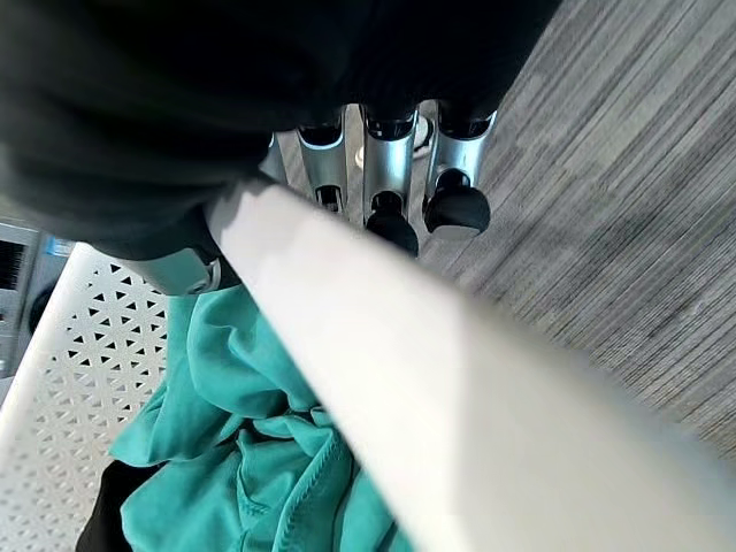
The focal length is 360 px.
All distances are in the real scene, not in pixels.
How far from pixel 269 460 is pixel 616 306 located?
0.66m

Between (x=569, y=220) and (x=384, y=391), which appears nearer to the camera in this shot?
(x=384, y=391)

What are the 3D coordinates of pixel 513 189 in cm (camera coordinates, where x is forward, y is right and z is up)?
(70.1, 31.4, 19.9)

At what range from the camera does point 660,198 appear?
0.56 metres

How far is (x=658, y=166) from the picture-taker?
0.57 meters

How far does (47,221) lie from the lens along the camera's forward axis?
0.07 meters

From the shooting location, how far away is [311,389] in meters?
0.13

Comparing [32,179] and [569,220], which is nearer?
[32,179]

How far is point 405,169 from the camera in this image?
125 millimetres

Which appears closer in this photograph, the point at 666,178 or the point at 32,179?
the point at 32,179

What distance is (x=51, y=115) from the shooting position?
4.7cm

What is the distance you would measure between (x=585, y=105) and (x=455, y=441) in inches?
30.99

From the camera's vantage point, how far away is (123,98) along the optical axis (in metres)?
0.05

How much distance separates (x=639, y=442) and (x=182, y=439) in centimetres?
16.5

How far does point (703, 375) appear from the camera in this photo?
525 millimetres

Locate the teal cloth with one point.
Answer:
(230, 461)

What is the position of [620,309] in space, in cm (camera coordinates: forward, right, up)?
(59.3, 44.0, -2.8)

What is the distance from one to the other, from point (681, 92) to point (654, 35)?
111 millimetres
